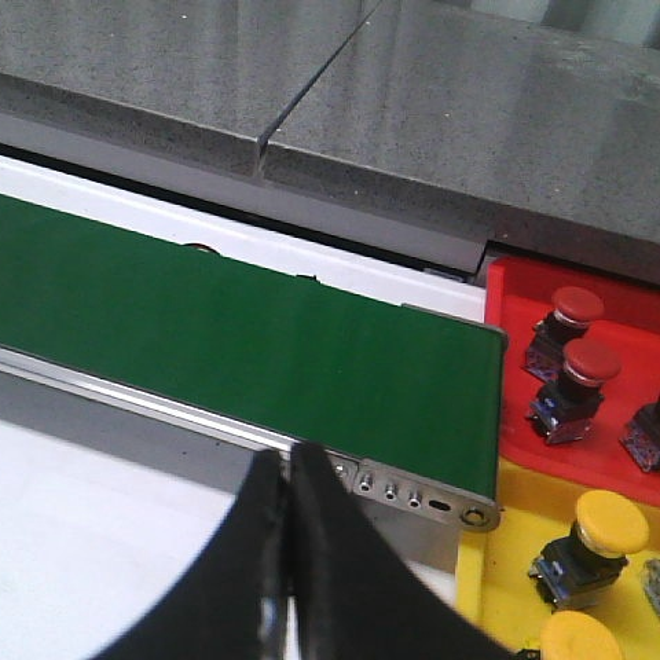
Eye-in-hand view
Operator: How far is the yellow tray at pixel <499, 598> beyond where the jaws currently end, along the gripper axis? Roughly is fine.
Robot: Around 22 centimeters to go.
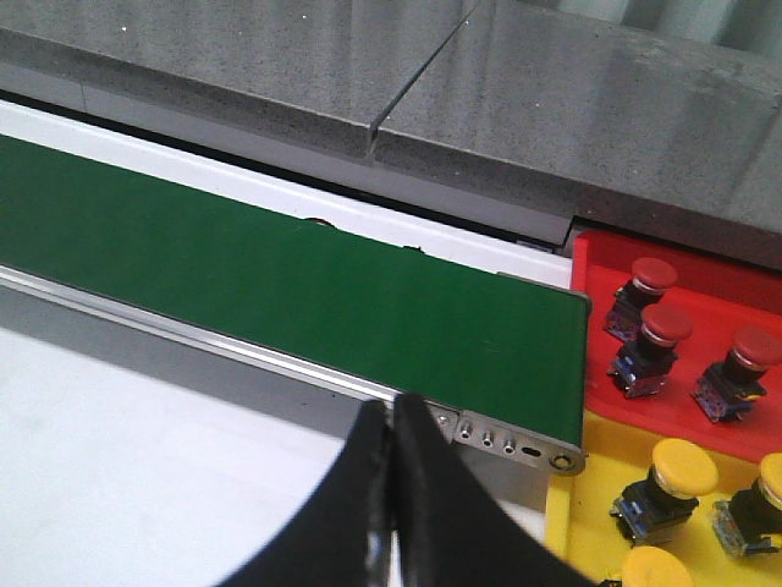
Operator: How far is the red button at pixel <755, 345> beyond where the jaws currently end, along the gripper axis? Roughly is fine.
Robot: Around 31 centimeters to go.
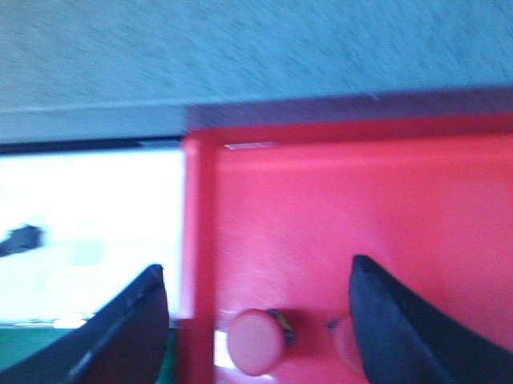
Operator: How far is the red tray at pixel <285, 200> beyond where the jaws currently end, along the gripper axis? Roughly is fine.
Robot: Around 22 centimeters to go.
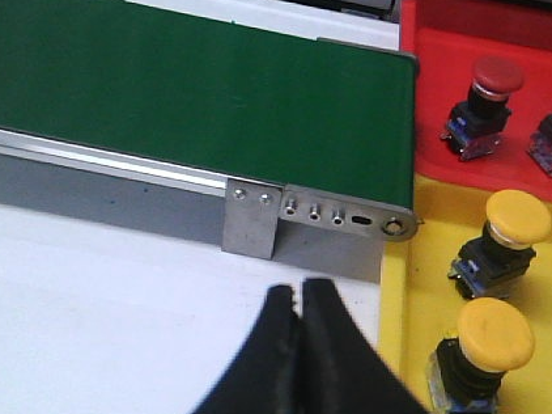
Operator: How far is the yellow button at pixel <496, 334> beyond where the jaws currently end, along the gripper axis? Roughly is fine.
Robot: Around 16 centimeters to go.
